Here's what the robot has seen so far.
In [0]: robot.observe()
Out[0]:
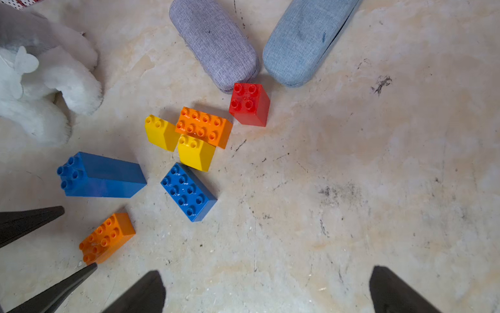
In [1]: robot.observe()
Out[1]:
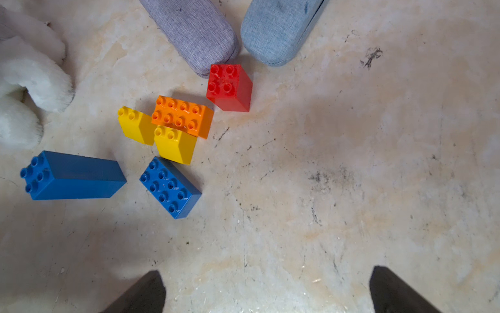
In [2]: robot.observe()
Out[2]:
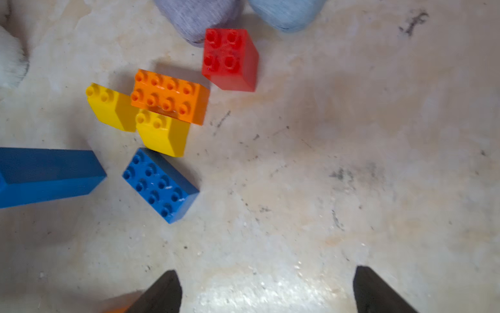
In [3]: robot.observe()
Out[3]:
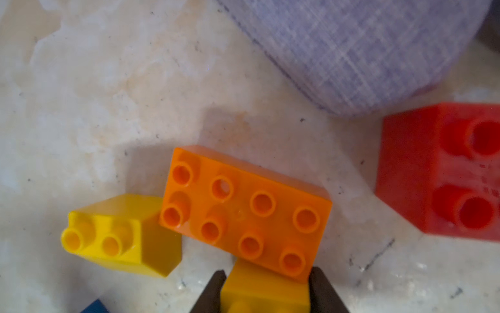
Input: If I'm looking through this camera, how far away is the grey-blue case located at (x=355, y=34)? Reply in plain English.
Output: Its depth is about 0.059 metres.
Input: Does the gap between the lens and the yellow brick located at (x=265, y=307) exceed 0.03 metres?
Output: yep
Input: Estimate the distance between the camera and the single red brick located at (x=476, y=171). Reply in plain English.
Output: Around 0.050 metres.
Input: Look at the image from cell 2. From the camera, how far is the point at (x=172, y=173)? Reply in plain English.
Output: Approximately 0.206 metres.
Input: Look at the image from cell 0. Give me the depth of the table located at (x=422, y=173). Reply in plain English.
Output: It's 0.201 metres away.
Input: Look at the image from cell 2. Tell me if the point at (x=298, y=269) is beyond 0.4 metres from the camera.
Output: nope
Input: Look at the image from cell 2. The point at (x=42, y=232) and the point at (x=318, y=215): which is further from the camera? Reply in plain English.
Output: The point at (x=42, y=232) is the more distant one.
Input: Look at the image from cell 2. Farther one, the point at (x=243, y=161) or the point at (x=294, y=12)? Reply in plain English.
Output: I think the point at (x=243, y=161).
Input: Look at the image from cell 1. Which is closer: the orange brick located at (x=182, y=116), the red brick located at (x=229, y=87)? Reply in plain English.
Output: The red brick is the nearer one.
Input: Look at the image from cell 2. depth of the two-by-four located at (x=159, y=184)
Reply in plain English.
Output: Roughly 0.199 metres from the viewpoint.
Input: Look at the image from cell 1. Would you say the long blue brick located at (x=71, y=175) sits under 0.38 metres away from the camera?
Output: yep
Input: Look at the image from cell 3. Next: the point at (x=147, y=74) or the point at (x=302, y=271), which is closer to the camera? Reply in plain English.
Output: The nearer one is the point at (x=302, y=271).
